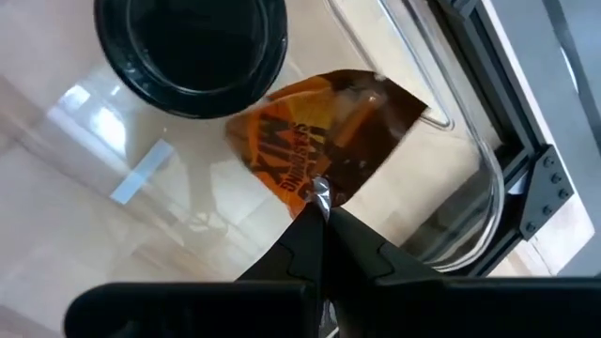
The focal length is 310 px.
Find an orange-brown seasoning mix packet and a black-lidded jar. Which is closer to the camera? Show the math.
Orange-brown seasoning mix packet: pixel (319, 141), depth ≈ 10.5 cm
Black-lidded jar: pixel (192, 42), depth ≈ 7.3 cm
Comparison: 7.3 < 10.5
Closer: black-lidded jar
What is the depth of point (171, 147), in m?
0.179
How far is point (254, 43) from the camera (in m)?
0.078
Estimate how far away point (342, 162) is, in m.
0.102
